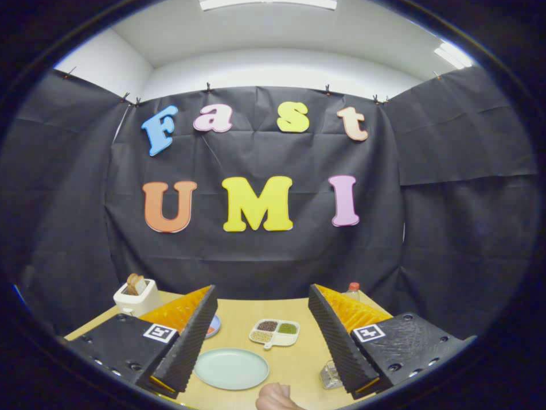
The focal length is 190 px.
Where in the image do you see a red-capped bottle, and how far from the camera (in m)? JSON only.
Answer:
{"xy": [353, 291], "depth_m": 0.482}

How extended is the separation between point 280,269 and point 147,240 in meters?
0.73

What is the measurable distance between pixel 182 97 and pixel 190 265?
1.23 m

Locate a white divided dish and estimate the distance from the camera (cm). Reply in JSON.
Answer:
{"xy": [275, 333], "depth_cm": 48.6}

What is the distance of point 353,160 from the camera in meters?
1.02

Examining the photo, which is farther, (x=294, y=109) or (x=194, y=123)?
(x=294, y=109)

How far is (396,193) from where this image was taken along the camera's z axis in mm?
976

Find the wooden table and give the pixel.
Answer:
[292, 362]

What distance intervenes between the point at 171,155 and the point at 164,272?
738 millimetres

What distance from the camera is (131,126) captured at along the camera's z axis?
830 mm

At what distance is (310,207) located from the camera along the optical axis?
0.97m

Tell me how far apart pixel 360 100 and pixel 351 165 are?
27.56 inches

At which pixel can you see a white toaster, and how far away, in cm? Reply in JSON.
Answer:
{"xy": [136, 298], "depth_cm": 38.3}

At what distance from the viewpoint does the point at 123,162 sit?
78.1 cm

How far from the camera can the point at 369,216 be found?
98.7 cm

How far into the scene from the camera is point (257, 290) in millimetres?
890

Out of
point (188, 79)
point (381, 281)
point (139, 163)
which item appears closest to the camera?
point (139, 163)

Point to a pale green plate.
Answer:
[231, 368]

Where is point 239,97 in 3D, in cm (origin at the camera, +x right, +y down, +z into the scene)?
(-21.2, -80.0, 98.7)

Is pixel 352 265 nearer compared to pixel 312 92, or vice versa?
pixel 352 265

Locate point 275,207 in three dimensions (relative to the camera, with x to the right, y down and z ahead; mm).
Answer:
(13, 12, 943)

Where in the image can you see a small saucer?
(213,327)

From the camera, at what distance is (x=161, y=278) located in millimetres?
798
